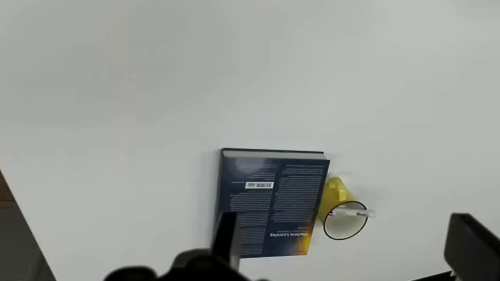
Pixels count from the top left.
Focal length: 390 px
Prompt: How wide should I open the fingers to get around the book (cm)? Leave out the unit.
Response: 21.0

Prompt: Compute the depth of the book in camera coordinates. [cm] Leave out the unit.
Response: 73.9

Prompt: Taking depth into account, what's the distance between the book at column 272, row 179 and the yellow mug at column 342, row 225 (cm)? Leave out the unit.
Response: 20.3

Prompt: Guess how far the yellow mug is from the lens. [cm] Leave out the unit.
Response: 83.3

